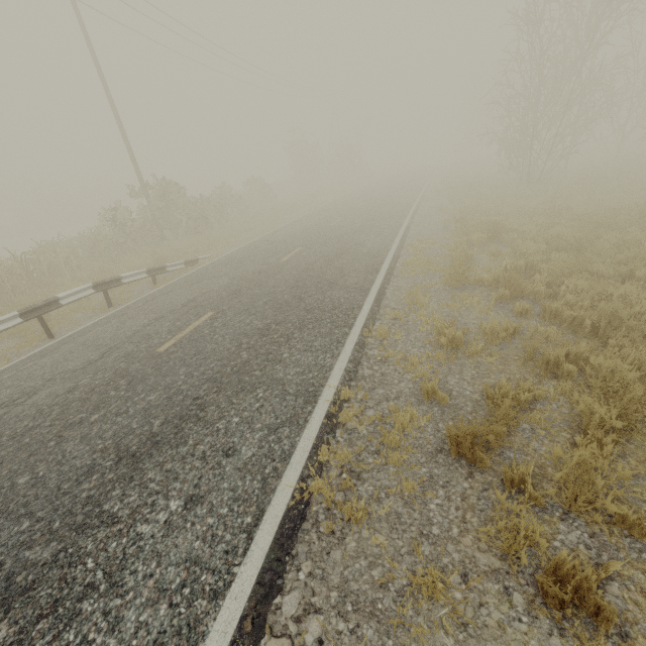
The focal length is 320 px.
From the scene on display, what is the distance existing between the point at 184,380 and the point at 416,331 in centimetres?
423

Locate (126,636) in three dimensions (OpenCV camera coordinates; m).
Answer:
(-1.45, 2.32, 2.39)

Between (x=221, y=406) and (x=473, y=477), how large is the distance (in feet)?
10.8

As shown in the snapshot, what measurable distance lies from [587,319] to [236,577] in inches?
241

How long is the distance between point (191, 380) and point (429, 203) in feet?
62.1

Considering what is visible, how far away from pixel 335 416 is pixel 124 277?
29.8 ft

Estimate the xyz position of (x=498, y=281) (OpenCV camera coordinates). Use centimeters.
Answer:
(406, -97, 748)

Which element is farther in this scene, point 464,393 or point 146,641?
point 464,393

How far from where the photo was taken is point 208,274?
36.8 feet

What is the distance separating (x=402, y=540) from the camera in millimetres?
2908

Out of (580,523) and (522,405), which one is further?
(522,405)

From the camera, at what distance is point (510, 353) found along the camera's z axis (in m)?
5.16

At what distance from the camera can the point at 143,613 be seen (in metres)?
2.51

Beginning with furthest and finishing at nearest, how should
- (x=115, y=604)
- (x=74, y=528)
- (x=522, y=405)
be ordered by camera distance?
1. (x=522, y=405)
2. (x=74, y=528)
3. (x=115, y=604)

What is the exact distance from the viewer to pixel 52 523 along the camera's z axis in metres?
3.24

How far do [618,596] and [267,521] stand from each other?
110 inches

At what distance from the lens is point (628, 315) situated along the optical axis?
528 cm

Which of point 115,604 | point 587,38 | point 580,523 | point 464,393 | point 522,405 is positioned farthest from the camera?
point 587,38

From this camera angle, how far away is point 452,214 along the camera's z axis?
1582cm

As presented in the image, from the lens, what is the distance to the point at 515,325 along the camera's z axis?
18.0 feet

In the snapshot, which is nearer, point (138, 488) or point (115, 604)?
point (115, 604)

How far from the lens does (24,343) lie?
326 inches
